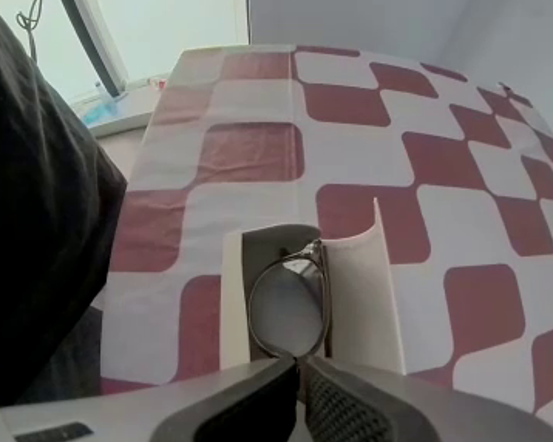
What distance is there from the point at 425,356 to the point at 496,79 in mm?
1274

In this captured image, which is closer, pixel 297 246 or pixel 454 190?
pixel 297 246

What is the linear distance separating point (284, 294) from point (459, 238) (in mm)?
146

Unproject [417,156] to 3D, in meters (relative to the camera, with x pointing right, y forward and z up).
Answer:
(0.129, 0.190, 0.061)

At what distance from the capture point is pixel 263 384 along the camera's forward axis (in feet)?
0.260

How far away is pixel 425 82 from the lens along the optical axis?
9.80 inches

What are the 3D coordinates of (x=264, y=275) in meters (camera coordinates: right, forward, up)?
(-0.007, 0.136, -0.032)

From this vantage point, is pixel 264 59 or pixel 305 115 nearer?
pixel 305 115

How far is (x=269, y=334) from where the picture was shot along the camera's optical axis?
12.6cm

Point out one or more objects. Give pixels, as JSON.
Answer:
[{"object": "glasses", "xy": [286, 306]}, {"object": "open white case", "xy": [368, 292]}]

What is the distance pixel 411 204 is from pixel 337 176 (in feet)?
0.210

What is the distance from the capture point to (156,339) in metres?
0.130

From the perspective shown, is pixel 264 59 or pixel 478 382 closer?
pixel 478 382

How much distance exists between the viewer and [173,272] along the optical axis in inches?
5.85

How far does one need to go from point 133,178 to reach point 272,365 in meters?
0.179

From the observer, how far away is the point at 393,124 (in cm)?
20.8

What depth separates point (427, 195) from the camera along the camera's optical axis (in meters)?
0.171

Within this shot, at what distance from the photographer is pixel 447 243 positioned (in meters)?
0.152
